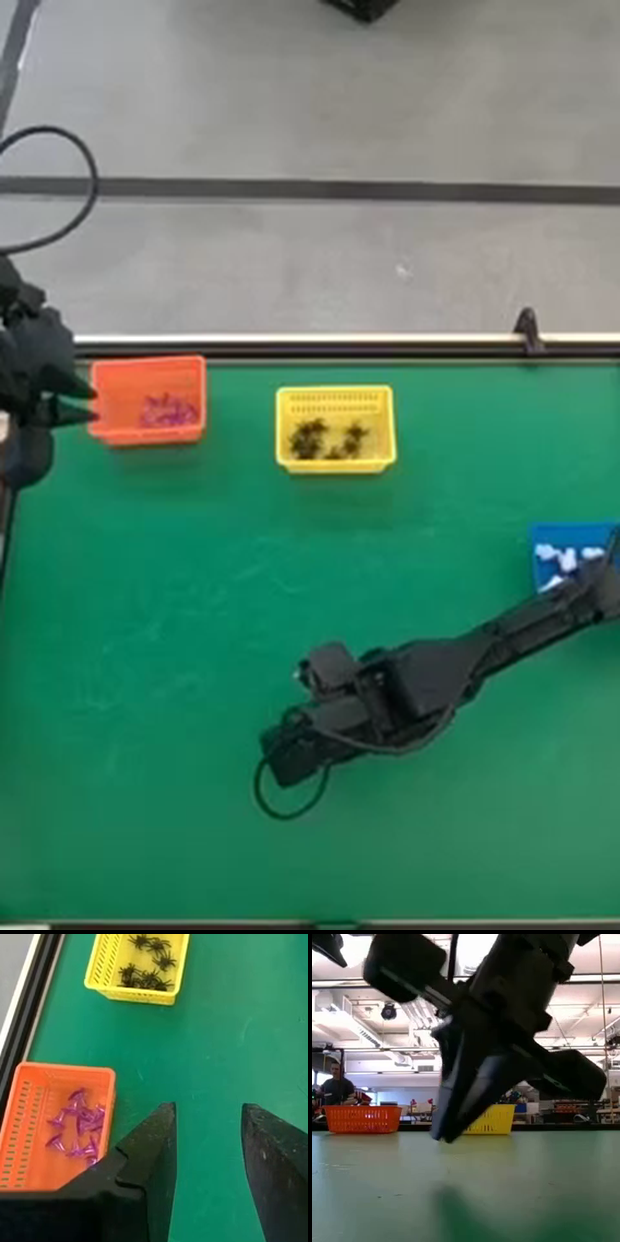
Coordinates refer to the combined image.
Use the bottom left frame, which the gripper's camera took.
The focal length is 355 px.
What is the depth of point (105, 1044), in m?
0.45
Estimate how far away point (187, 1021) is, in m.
0.45
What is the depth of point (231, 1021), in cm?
44.8
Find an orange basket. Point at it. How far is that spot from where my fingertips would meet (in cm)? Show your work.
Where the fingertips would meet: at (210, 1118), depth ≈ 11.0 cm
Orange basket: at (21, 1128), depth ≈ 39.6 cm
Forward = object depth - fingertip depth = 39.6 - 11.0 = 28.6 cm
Right of the fingertips ≈ -18.6 cm
Down from the fingertips ≈ 6.2 cm
Distance = √(forward² + right² + down²) = √(28.6² + (-18.6)² + 6.2²) = 34.7 cm
